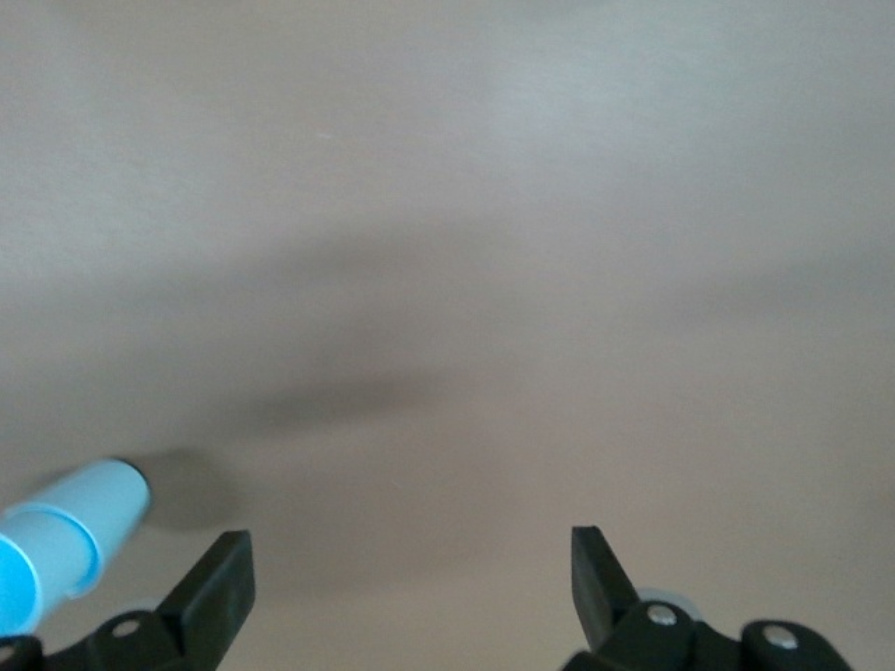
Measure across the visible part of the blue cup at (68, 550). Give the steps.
True span ≈ 7.7 cm
Edge pixels: (29, 498), (94, 586)
Apparent span = √((94 − 29)² + (586 − 498)²) = 109 px
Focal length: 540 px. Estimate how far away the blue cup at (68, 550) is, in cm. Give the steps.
Distance from the camera = focal length × true span ÷ apparent span = 540 × 7.7 ÷ 109 = 38.1 cm
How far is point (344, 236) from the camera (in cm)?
39.1
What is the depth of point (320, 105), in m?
0.366
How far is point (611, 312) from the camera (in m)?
0.403
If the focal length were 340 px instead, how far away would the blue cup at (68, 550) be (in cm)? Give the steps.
Distance from the camera = focal length × true span ÷ apparent span = 340 × 7.7 ÷ 109 = 24.0 cm
